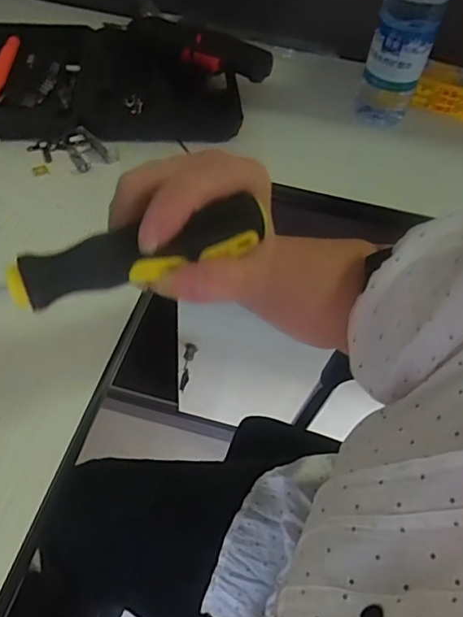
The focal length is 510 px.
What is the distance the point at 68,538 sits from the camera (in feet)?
1.812

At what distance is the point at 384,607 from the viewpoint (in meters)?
0.251

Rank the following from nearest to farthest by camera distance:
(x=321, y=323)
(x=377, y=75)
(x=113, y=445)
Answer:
1. (x=321, y=323)
2. (x=377, y=75)
3. (x=113, y=445)

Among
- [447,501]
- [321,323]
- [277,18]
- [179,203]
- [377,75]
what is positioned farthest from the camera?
[277,18]

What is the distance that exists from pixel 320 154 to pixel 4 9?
489mm

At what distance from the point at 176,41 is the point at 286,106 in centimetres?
14.4

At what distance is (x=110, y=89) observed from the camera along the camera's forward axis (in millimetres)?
558

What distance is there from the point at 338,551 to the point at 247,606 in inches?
10.01

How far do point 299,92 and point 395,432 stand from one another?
0.438m

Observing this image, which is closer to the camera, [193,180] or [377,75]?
[193,180]

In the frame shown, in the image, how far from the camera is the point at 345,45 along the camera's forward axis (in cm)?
66.1

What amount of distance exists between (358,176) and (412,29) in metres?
0.183

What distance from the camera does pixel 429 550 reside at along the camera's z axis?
9.86 inches

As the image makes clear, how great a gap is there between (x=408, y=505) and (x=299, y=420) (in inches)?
17.06

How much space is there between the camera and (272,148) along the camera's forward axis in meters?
0.624

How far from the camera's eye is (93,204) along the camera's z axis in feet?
1.575

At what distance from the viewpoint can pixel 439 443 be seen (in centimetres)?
26.5

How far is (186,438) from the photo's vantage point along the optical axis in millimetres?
1111

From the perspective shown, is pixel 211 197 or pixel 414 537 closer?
pixel 211 197

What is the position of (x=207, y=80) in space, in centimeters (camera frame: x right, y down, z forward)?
(-2.7, -25.7, 55.8)

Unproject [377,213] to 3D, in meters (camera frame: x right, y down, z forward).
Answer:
(0.147, -0.097, 0.512)

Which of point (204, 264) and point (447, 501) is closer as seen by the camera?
point (204, 264)

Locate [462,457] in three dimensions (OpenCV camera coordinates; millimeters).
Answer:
(108, 69, 245)
